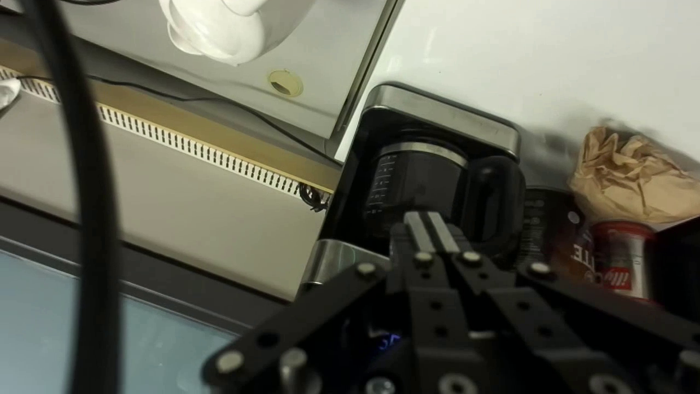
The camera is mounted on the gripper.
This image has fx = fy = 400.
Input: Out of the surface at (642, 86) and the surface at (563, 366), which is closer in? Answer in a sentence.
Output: The surface at (563, 366) is in front.
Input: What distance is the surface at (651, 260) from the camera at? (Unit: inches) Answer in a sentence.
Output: I'd estimate 21.2 inches.
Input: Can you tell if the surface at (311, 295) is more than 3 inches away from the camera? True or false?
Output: True.
